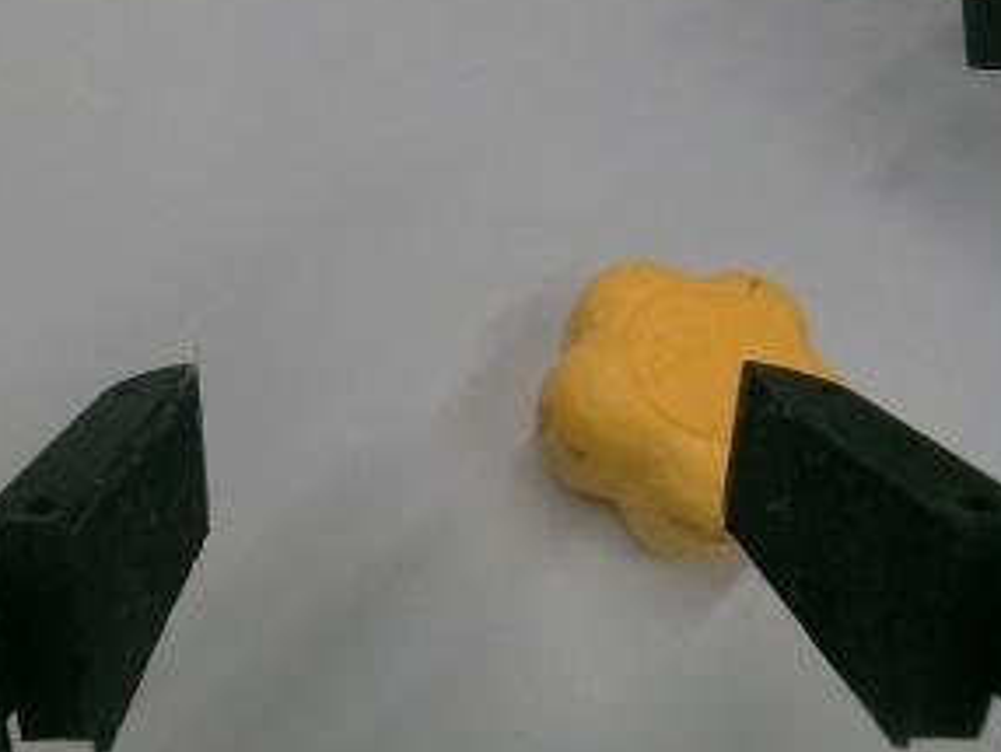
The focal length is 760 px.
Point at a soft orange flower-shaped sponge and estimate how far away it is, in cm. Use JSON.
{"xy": [666, 396], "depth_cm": 14.8}
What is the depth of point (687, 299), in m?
0.161
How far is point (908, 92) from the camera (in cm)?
25.8
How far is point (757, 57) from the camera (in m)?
0.264
